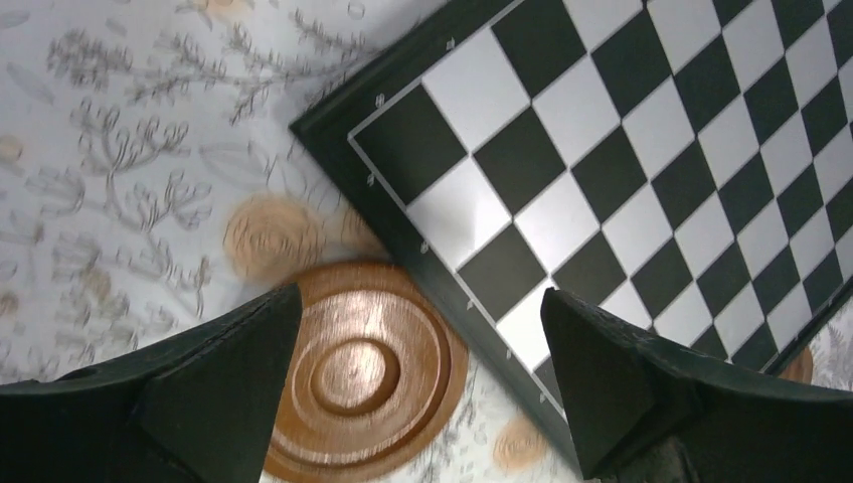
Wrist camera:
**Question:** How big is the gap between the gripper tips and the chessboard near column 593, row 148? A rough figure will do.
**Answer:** About 11cm.

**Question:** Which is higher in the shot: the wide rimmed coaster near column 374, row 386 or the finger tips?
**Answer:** In the shot, the finger tips appear higher than the wide rimmed coaster near column 374, row 386.

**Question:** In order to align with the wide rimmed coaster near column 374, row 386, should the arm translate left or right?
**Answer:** Pretty sure it's left.

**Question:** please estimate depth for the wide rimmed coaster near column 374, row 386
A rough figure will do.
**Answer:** Around 20cm.

